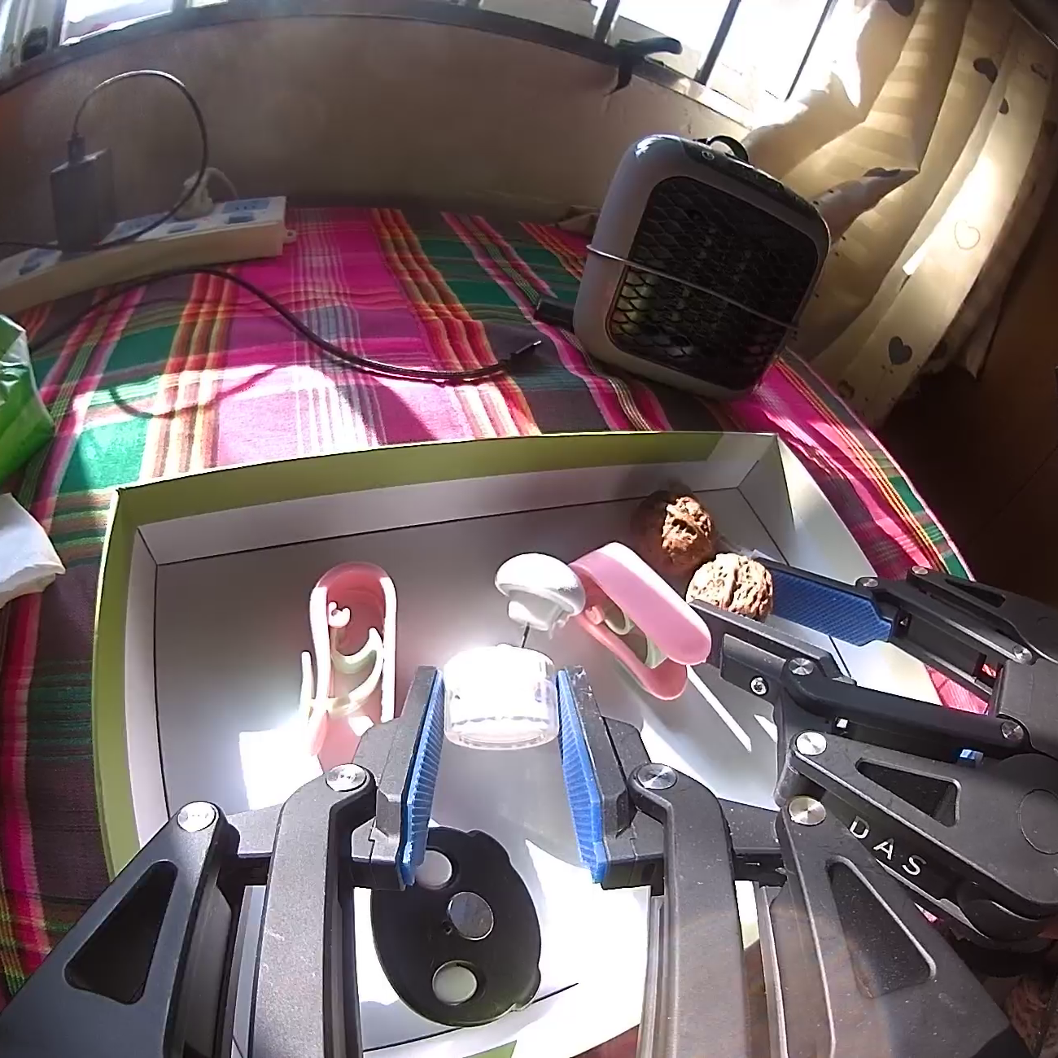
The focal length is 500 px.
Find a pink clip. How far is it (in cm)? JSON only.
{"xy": [636, 615], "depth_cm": 13.1}
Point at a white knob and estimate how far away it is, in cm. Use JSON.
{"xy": [545, 592], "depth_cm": 13.0}
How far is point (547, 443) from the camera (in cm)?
14.8
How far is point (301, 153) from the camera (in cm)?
32.3
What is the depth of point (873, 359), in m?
0.63
